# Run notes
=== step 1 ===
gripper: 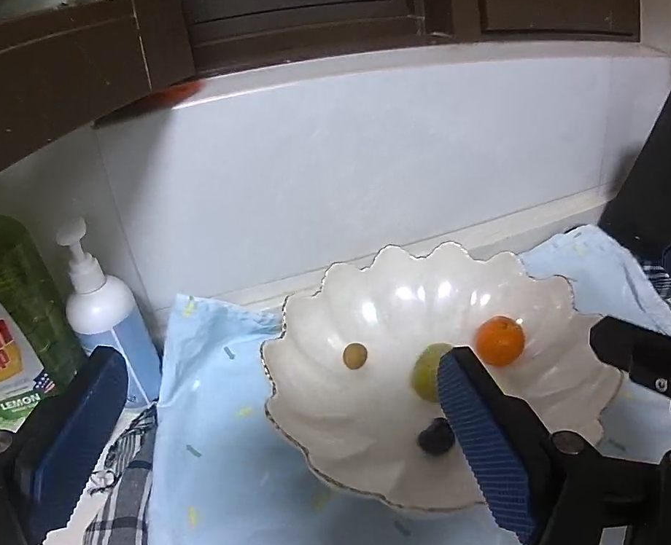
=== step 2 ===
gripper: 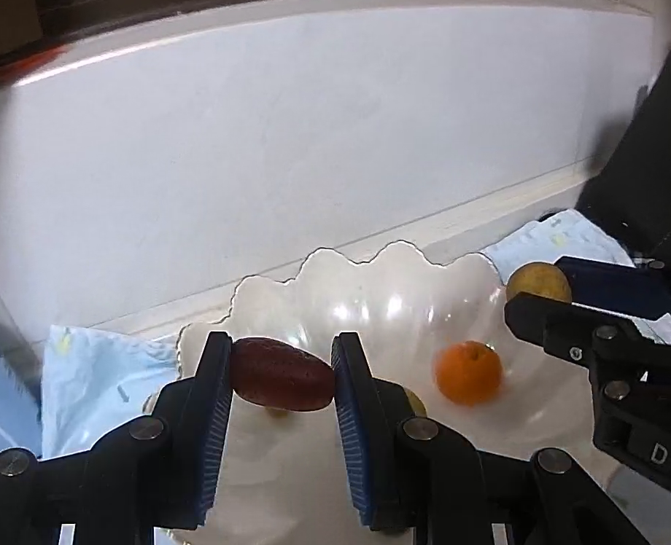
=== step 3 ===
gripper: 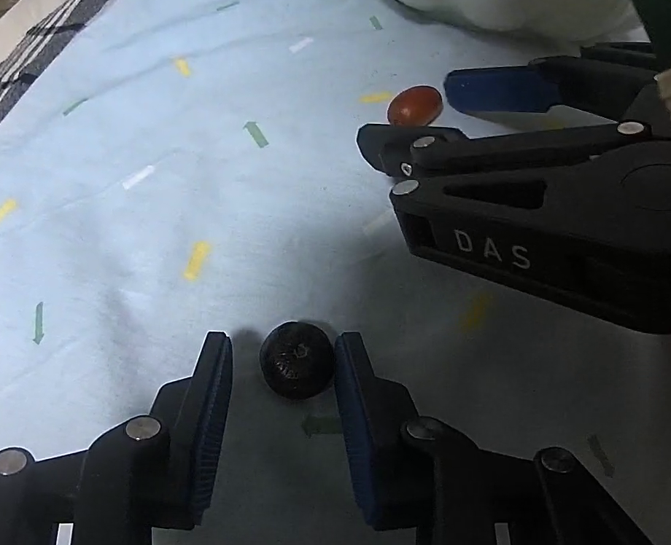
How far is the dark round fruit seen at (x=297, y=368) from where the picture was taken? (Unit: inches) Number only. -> 4.8
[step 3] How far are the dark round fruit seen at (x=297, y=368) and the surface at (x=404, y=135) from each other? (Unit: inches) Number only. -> 3.3
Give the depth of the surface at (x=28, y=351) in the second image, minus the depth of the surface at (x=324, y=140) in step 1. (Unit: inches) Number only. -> -3.7
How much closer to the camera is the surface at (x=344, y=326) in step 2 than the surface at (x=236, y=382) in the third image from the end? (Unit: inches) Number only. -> 2.3
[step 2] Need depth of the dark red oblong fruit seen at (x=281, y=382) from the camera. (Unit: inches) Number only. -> 4.5
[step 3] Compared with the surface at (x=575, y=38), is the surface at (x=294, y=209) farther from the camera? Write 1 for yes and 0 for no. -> 0
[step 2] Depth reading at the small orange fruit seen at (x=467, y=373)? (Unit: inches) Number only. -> 11.4
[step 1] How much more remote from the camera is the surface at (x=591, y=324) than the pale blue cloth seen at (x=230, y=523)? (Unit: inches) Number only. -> 2.1
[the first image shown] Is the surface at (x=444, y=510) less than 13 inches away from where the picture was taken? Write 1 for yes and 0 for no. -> 1
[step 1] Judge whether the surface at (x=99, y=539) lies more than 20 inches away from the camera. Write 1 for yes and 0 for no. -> 0
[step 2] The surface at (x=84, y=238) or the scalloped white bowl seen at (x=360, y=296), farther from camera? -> scalloped white bowl seen at (x=360, y=296)
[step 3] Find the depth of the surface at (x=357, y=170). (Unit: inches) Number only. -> 6.7
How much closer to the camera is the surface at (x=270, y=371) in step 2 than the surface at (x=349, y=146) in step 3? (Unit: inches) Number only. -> 2.5
